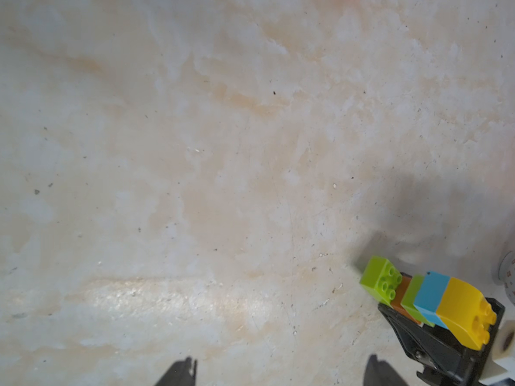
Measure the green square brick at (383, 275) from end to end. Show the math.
True size ≈ 3.6 cm
Endpoints: (372, 296), (390, 263)
Size in pixels = sqrt((390 - 372)^2 + (296 - 263)^2) = 38 px
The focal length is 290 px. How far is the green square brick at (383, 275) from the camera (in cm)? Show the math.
Depth = focal length * true size / size in pixels = 290 * 3.6 / 38 = 27.5 cm
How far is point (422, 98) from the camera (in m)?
0.29
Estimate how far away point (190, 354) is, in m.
0.24
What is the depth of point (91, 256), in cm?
19.2
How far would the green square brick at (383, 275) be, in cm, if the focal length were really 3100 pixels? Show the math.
Depth = focal length * true size / size in pixels = 3100 * 3.6 / 38 = 293.7 cm
